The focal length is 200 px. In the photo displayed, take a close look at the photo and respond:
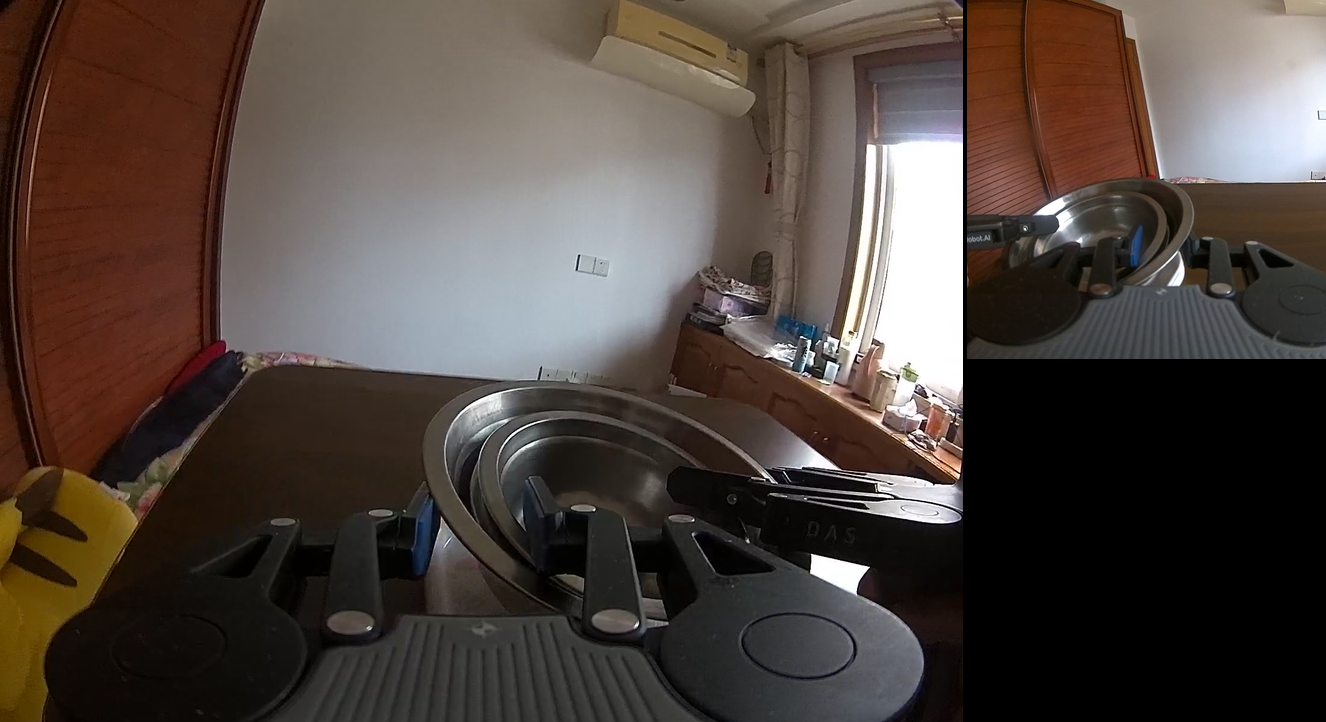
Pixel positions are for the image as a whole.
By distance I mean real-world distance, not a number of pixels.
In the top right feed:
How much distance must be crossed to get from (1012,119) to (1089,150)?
447mm

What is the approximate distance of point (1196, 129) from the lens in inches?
80.43

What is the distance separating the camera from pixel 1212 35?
158.7 centimetres

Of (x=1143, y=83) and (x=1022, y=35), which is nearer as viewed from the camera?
(x=1022, y=35)

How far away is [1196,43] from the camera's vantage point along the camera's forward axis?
1.719 metres

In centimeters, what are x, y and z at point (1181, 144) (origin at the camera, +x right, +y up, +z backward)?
(38.1, 38.5, -221.1)

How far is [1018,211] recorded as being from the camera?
2.492 feet

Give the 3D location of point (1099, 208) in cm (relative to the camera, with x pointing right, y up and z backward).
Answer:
(-4.3, -2.6, -18.1)

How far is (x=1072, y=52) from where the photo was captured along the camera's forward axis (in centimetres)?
91.0

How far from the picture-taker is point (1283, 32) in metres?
1.166

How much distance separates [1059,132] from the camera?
0.906 m

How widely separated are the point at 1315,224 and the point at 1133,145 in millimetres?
1209

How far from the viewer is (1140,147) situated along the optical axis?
1365mm

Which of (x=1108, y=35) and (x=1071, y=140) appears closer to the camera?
(x=1071, y=140)

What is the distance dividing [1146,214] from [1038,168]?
0.847 metres

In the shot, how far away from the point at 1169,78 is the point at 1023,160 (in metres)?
1.785

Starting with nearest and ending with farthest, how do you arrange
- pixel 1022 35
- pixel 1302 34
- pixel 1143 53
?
pixel 1022 35
pixel 1302 34
pixel 1143 53
